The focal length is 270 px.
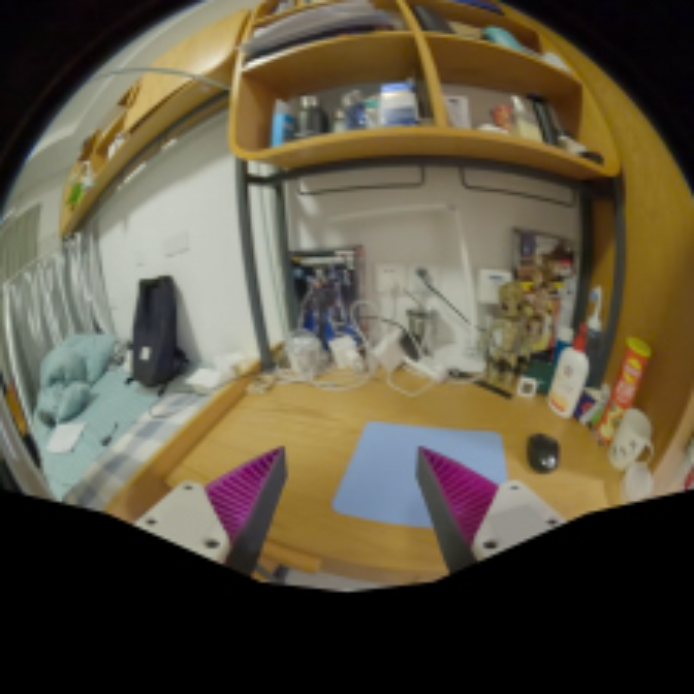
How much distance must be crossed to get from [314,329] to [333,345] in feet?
0.31

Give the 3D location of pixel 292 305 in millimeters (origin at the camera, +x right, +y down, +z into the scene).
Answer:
(-160, -119, 775)

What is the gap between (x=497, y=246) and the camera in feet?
2.00

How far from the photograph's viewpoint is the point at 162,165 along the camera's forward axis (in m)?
0.75

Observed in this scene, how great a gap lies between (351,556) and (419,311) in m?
0.60

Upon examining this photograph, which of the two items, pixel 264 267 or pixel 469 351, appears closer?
pixel 469 351

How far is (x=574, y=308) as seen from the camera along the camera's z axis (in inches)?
21.68

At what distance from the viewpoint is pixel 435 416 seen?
51.6cm

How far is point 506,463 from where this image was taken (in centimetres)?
37.3

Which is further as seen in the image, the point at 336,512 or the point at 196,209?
the point at 196,209

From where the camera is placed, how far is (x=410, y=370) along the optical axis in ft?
2.24

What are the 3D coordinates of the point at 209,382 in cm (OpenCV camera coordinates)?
(-43.8, 11.5, 77.5)

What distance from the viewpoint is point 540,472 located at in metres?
0.33

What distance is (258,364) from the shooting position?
0.71 metres

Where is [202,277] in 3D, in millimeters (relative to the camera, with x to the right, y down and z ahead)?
(-566, -270, 931)

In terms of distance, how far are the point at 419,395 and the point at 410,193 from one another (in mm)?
513

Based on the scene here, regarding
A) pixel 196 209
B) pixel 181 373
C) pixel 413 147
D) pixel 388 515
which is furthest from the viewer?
pixel 181 373

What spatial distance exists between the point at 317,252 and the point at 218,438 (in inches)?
20.31

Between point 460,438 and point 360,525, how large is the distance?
24.3cm

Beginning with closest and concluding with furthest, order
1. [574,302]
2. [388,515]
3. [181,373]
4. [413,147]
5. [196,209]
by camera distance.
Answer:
[388,515], [413,147], [574,302], [196,209], [181,373]

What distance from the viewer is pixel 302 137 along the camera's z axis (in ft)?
1.38

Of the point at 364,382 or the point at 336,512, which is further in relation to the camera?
the point at 364,382

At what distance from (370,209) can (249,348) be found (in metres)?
0.68
